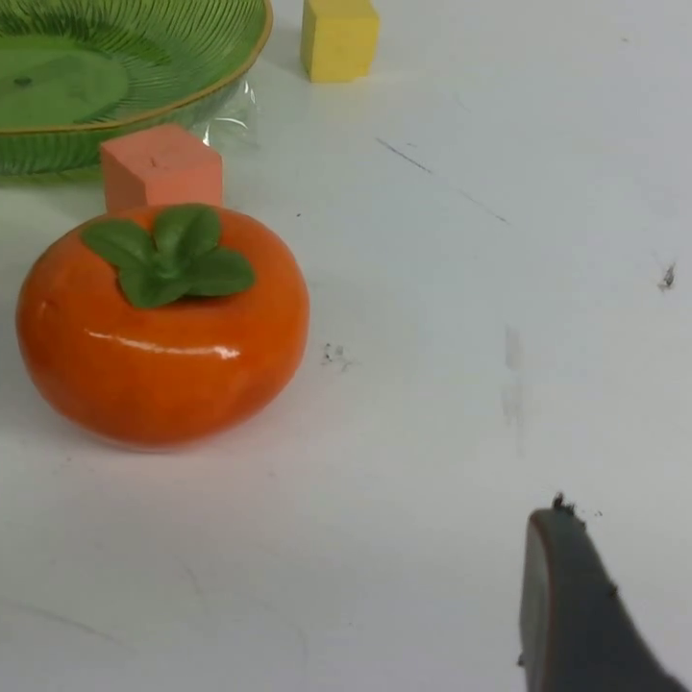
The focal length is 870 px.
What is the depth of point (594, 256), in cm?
37.4
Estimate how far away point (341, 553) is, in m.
0.256
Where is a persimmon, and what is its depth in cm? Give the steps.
Pixel: (164, 294)
Opposite edges: (22, 356), (307, 295)
Apparent size = √((307 − 22)² + (356 − 295)²) = 291 px
True size ≈ 8.6 cm
Distance = focal length × true size ÷ apparent size = 870 × 8.6 ÷ 291 = 25.7 cm
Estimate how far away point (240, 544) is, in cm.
25.6
